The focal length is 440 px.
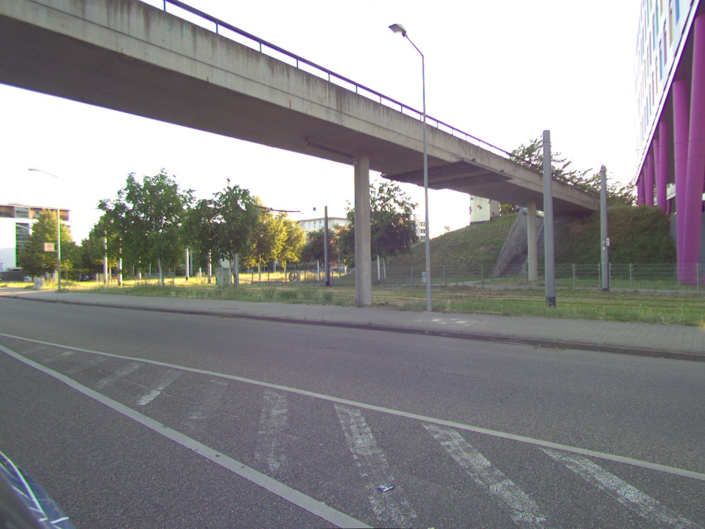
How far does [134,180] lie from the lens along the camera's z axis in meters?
29.0

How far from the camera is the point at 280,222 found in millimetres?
55555

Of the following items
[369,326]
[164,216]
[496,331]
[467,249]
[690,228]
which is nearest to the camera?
[496,331]

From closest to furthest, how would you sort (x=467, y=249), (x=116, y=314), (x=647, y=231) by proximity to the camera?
(x=116, y=314) < (x=647, y=231) < (x=467, y=249)

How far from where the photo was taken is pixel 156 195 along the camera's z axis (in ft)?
96.0

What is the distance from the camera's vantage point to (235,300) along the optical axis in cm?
2074

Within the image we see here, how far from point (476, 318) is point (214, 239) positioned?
1739 centimetres

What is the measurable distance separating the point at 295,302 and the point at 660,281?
73.2ft

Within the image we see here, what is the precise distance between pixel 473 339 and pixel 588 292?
14748 millimetres

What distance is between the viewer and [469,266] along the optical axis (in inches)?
1530

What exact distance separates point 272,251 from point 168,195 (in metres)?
27.6

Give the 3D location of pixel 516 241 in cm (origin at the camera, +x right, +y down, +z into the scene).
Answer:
(1556, -211, 4105)

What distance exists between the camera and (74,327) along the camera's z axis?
12.3m

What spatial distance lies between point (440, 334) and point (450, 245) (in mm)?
34726

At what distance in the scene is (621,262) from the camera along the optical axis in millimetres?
30384

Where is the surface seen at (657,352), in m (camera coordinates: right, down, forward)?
(5.43, 1.53, 7.59)

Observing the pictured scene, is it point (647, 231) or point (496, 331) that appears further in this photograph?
point (647, 231)

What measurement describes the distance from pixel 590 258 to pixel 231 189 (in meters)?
26.2

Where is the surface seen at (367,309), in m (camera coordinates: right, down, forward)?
(0.55, 1.55, 15.45)

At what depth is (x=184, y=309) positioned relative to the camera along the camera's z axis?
17.7 meters

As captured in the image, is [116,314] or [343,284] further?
[343,284]

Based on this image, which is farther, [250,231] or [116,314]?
[250,231]

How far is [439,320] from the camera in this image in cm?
1221
